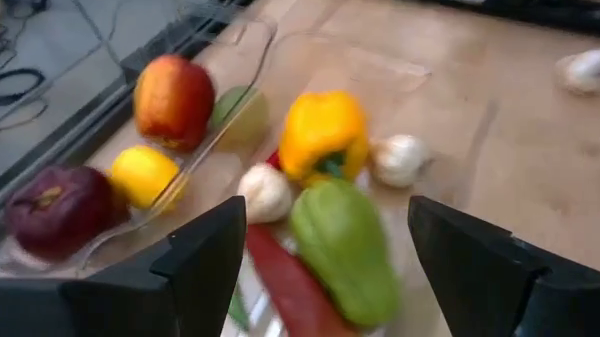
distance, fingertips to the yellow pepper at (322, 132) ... 14.9 cm
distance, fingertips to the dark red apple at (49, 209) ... 19.6 cm
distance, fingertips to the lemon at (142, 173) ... 20.5 cm
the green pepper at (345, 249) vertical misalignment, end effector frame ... 7.0 cm down
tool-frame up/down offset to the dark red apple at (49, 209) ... 4.5 cm down
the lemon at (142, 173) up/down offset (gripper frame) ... 4.4 cm down
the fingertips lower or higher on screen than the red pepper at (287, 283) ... higher
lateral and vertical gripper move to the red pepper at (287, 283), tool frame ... 1.8 cm left and 9.7 cm down
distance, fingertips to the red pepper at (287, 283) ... 12.6 cm
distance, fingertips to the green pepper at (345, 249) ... 10.9 cm
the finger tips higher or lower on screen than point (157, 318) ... higher
